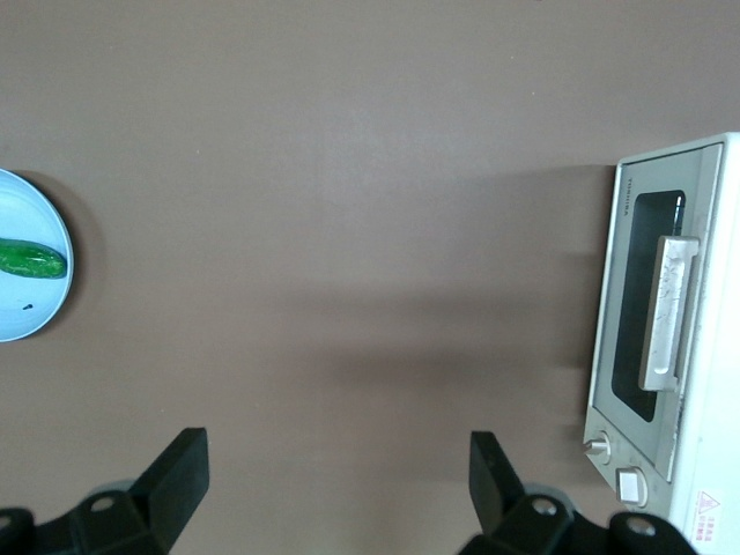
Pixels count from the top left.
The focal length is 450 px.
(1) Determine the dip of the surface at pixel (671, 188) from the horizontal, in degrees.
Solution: 86
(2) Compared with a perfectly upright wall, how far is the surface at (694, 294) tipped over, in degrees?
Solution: 22
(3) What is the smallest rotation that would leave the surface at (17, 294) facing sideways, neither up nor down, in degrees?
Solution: 89
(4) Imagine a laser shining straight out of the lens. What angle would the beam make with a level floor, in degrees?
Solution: 82
